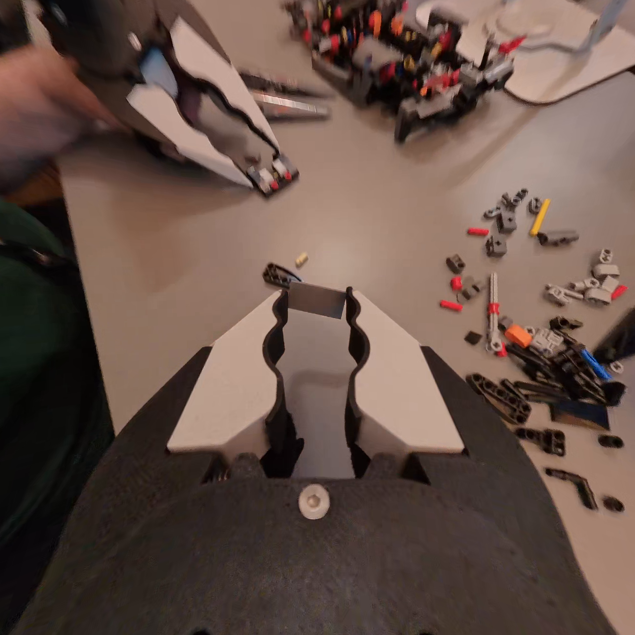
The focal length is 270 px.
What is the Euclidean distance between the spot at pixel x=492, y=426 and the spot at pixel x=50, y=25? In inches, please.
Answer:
13.0
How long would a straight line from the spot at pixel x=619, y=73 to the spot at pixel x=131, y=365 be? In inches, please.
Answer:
21.7
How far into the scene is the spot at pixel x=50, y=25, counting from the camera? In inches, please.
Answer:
6.9
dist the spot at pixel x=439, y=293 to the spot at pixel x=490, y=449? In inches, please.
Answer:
6.4
